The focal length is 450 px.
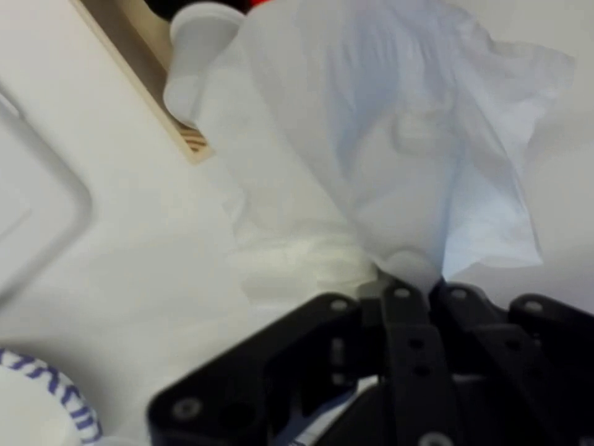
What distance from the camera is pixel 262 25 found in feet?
0.471

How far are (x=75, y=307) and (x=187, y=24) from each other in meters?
0.207

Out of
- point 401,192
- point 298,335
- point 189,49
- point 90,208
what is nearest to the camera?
point 298,335

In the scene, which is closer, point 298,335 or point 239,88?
point 298,335

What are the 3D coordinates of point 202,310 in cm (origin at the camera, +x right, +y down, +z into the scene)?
(-6.5, 6.0, 31.6)

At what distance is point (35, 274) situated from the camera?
0.312 m

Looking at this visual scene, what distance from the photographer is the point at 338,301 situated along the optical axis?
0.120 meters

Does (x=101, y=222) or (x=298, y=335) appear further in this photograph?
(x=101, y=222)

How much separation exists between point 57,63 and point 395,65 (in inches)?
8.87

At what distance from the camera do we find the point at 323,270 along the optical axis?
0.152m

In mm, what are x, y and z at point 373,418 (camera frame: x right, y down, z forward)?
(14, 37, 84)

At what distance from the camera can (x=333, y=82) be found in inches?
5.38

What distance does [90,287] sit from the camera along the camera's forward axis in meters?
0.313

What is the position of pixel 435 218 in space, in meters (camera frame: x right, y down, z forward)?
(0.042, -0.001, 0.136)

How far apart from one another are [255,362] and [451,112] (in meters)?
0.093

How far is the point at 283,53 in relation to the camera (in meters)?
0.140

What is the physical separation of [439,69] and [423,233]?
5.1cm

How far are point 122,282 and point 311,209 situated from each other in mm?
209

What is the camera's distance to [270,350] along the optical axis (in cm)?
10.2

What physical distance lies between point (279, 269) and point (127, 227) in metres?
0.175

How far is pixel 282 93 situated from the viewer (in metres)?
0.141

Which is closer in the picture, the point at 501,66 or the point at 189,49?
the point at 501,66

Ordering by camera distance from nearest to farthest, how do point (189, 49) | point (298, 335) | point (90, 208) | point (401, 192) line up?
point (298, 335), point (401, 192), point (189, 49), point (90, 208)
